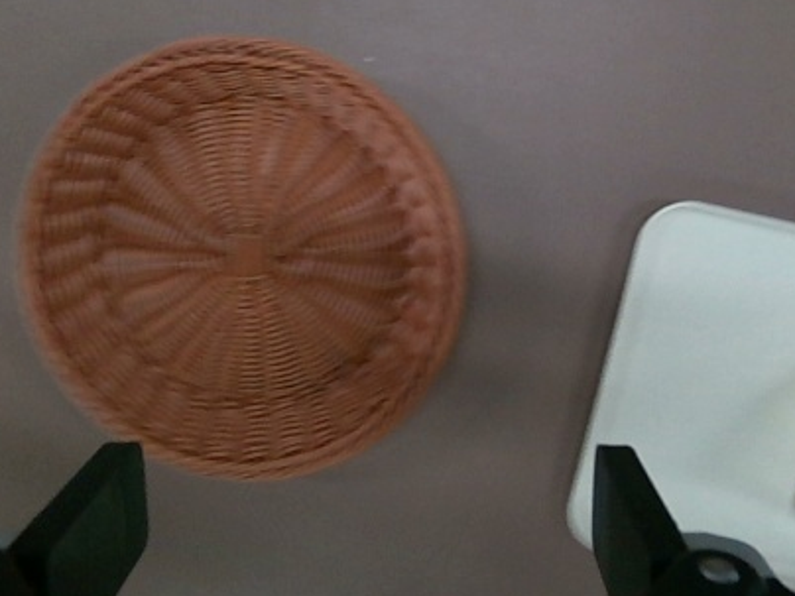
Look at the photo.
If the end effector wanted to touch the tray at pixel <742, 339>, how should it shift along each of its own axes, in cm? 23.6 cm to the right, 10.3 cm down, 36.7 cm forward
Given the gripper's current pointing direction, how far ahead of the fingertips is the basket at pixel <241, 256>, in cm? 36.5 cm
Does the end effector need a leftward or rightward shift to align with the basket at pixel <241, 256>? left
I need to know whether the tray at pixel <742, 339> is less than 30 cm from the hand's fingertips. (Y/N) N
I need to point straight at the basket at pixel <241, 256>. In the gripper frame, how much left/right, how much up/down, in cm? 11.9 cm to the left, 4.2 cm down
